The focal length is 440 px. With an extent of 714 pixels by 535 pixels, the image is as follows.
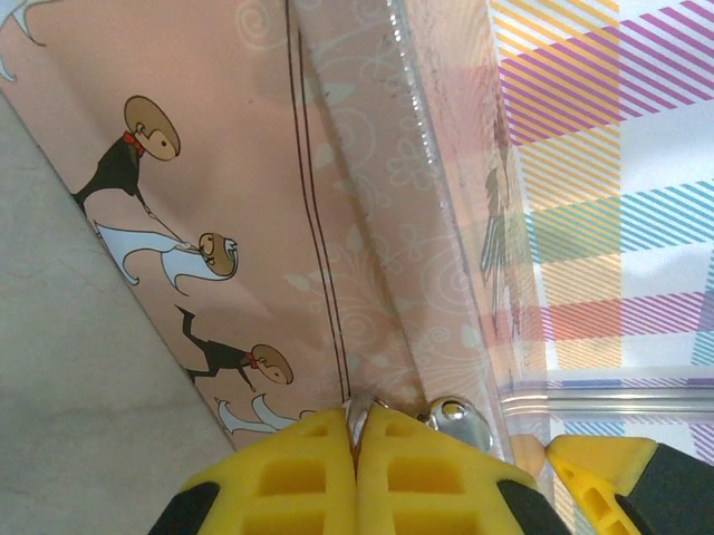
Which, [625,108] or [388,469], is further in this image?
[625,108]

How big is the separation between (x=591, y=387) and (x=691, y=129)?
485 millimetres

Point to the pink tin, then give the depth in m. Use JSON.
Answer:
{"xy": [335, 223], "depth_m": 0.082}

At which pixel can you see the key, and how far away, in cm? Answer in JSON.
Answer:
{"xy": [364, 414], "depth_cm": 8.6}

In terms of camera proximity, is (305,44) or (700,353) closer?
(305,44)

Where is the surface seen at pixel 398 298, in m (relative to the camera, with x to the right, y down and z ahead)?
(0.009, 0.006, 0.083)

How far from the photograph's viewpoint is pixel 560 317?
23.87 inches

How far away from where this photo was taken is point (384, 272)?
0.08 metres

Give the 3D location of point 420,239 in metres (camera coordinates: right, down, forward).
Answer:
(0.012, -0.005, 0.077)

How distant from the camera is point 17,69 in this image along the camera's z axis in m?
0.08

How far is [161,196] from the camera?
0.297 ft

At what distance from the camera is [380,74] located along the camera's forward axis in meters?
0.07

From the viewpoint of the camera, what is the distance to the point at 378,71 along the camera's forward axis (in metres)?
0.07

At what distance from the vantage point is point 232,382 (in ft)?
0.39

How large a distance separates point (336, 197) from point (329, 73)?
0.02 m

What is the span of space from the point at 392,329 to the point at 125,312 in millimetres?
68

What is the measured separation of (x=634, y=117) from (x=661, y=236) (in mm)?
161

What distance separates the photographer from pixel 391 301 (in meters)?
0.09

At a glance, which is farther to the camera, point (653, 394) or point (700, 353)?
point (653, 394)
